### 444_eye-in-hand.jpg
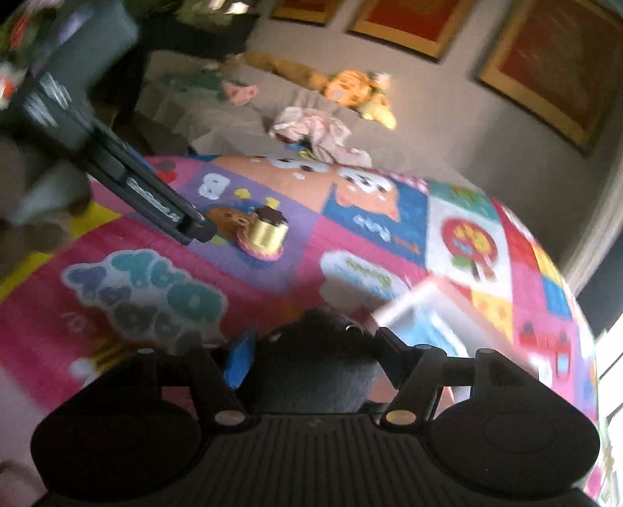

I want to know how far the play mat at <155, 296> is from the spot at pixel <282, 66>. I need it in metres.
I'd say 1.888 m.
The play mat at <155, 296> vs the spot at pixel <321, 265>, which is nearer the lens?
Should be the play mat at <155, 296>.
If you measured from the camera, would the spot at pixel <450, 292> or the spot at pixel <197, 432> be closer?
The spot at pixel <197, 432> is the nearer one.
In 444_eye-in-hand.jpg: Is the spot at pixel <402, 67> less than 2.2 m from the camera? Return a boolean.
true
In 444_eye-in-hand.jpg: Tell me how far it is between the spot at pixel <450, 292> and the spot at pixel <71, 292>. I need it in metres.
It comes to 0.387 m.
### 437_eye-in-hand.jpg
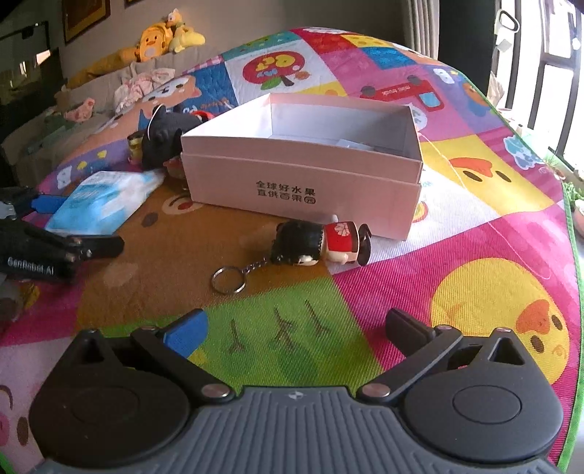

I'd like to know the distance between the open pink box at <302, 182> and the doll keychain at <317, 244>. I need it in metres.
Estimated: 0.054 m.
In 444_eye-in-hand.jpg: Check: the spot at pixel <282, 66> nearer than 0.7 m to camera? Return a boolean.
false
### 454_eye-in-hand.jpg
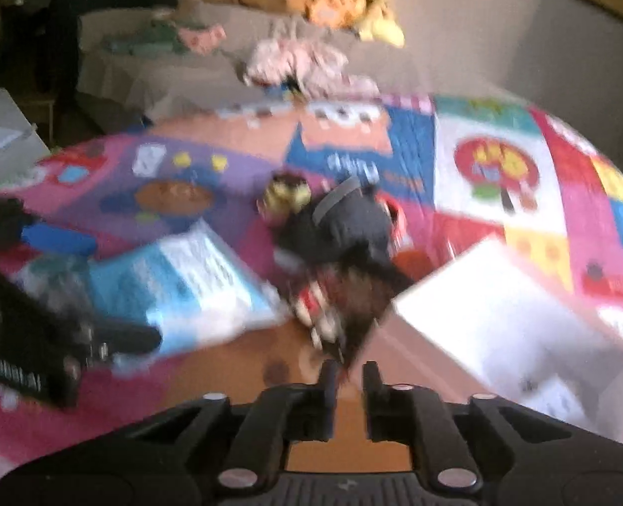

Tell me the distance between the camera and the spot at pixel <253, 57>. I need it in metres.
Around 1.179 m.
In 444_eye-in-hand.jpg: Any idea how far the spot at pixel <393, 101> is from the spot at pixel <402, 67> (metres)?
About 0.237 m.
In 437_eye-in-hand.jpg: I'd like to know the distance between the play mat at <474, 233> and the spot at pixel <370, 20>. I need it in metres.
1.345 m or so.
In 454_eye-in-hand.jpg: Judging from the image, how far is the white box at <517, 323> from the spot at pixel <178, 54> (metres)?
Looks like 1.574 m.
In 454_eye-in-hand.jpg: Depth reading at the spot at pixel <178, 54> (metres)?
The depth is 1.339 m.
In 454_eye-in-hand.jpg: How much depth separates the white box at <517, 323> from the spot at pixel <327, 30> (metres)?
It's 1.055 m farther away.
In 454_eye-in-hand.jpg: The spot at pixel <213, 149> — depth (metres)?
Looks like 0.429 m.
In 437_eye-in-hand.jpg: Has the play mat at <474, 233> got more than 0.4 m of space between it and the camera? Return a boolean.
false
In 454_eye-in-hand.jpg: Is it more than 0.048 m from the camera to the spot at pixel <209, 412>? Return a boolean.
true
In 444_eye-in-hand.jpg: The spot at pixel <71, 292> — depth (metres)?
About 0.156 m from the camera.
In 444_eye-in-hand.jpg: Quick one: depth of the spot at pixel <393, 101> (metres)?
Estimated at 1.397 m.
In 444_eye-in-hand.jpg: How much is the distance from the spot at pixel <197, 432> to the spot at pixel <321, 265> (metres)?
It comes to 0.316 m.
